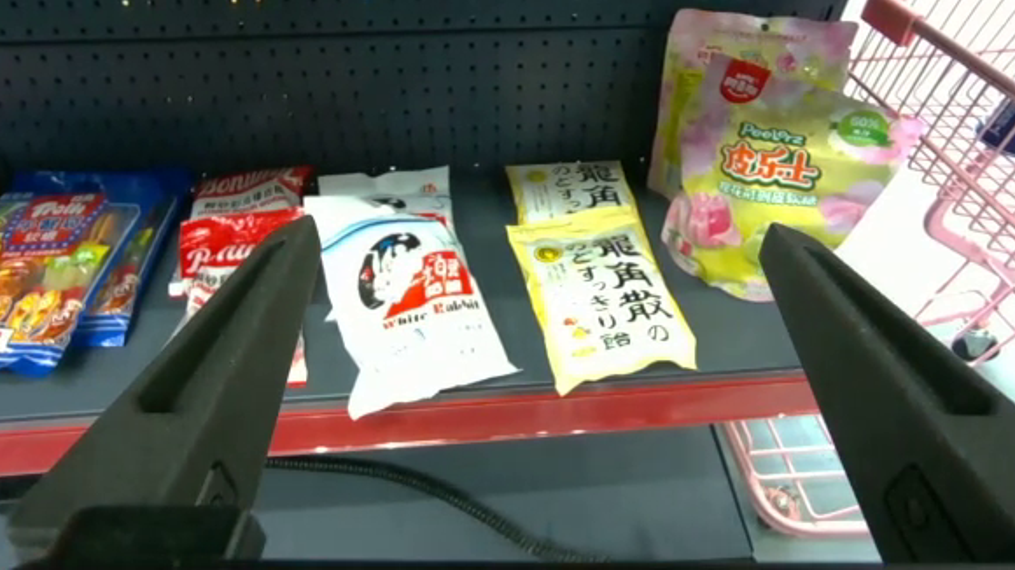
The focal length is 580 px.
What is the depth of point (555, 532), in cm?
74.2
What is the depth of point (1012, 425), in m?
0.079
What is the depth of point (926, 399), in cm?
8.5
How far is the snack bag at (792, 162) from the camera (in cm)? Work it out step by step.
Real size ≈ 18.7 cm
Opposite edges: (747, 297), (818, 87)
Apparent size = √((818 - 747)² + (297 - 87)²) = 222 px
Distance from the camera = focal length × real size / apparent size = 580 × 18.7 / 222 = 48.9 cm
